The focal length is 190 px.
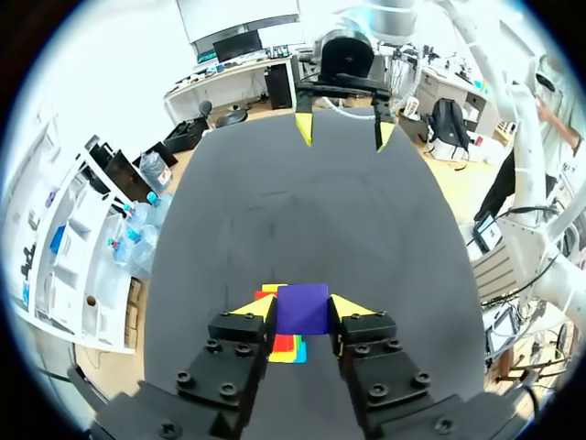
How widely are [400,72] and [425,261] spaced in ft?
7.440

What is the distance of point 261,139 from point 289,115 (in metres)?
0.163

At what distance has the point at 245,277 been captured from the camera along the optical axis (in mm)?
315

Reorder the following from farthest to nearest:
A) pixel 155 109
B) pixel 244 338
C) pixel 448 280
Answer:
pixel 155 109 → pixel 448 280 → pixel 244 338

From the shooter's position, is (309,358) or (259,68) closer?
(309,358)

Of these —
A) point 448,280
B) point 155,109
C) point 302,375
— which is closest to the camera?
point 302,375

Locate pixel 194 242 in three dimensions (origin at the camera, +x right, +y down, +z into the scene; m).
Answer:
(-0.229, 0.039, 0.365)

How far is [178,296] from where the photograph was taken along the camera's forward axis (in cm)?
30.5

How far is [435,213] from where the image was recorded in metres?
0.334

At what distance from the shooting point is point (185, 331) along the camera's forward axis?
26.7 cm

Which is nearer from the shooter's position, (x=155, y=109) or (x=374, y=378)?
(x=374, y=378)

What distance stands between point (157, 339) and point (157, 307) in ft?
0.233

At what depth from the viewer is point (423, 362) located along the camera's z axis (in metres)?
0.199

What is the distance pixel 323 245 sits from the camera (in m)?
0.331

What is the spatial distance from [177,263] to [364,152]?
510 millimetres

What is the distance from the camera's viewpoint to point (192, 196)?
439 millimetres

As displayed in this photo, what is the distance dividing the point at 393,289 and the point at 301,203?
0.766 ft

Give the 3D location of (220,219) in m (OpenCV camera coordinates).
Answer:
(-0.175, -0.010, 0.387)

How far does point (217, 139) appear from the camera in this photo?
1.868 ft

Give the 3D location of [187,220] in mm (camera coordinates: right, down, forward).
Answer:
(-271, -9, 400)

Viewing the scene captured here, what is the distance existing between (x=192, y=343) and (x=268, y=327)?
0.976 feet

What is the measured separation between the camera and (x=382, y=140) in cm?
20.8

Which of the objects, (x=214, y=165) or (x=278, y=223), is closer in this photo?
(x=278, y=223)
